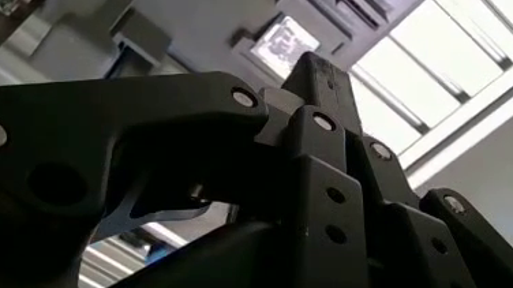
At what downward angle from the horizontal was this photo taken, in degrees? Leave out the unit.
54
